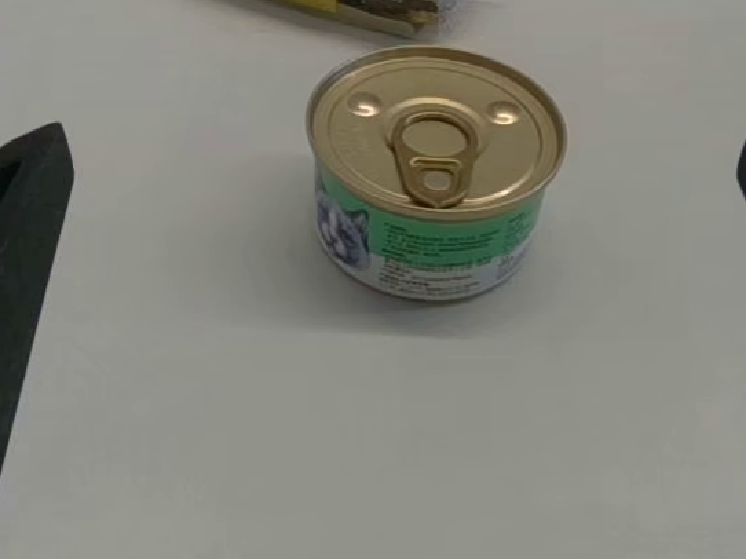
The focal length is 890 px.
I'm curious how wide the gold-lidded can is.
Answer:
roughly 70 mm
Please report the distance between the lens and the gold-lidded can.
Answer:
roughly 255 mm
